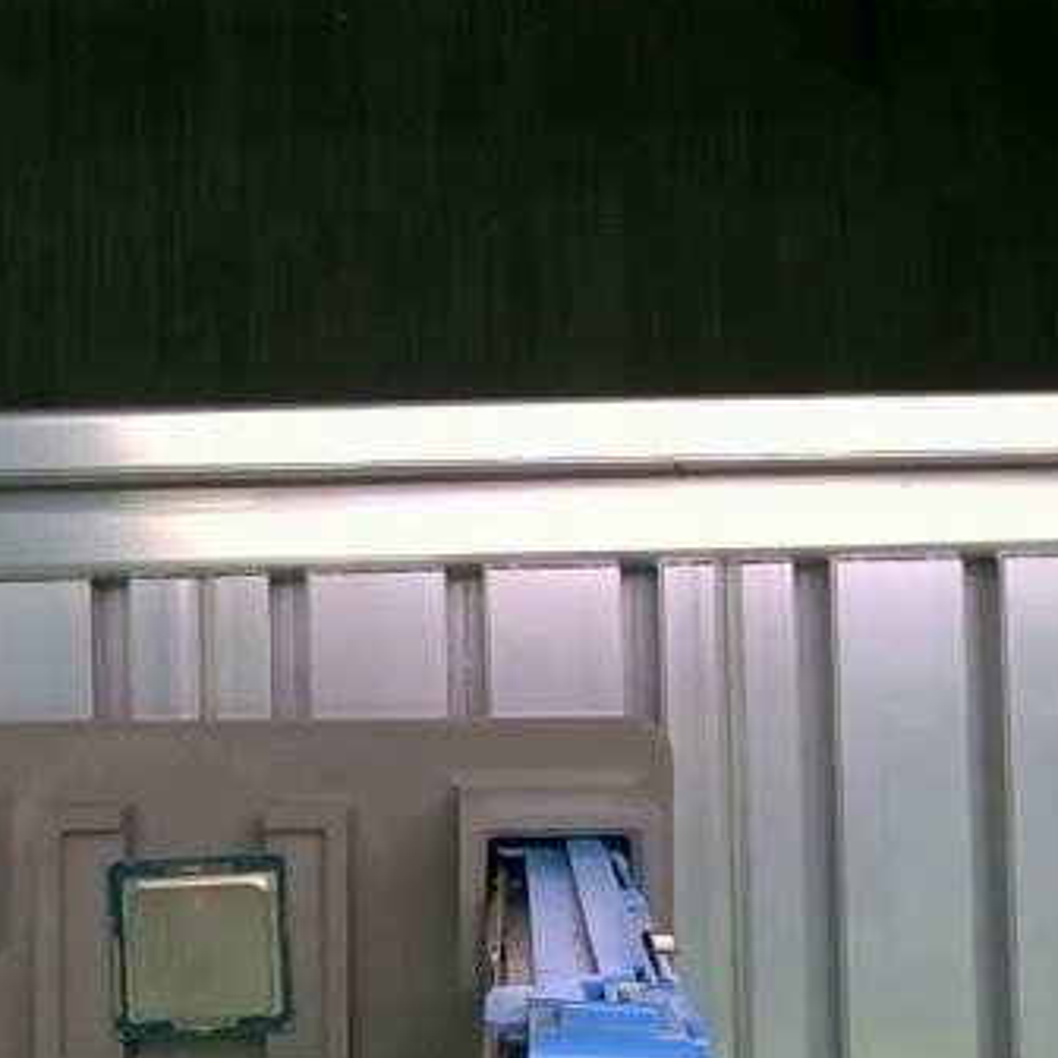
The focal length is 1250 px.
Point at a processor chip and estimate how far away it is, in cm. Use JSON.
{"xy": [196, 924], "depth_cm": 25.8}
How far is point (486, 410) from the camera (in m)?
0.284
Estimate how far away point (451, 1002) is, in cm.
27.1
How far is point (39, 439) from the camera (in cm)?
27.8
